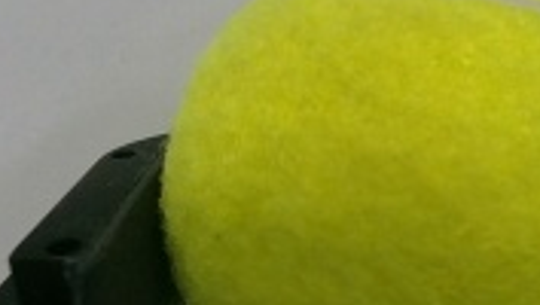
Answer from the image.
**Does the spot at (425,154) sit beyond the 0.04 meters mark from the camera?
A. Yes B. No**
A. Yes

**I'm trying to figure out how much farther back the spot at (16,236) is than the spot at (205,276). Any idea?
A. 0.040 meters B. 0.020 meters**
A. 0.040 meters

**What's the 3D distance the spot at (16,236) to the spot at (388,120)?
A. 0.247 meters B. 0.141 meters C. 0.081 meters**
C. 0.081 meters

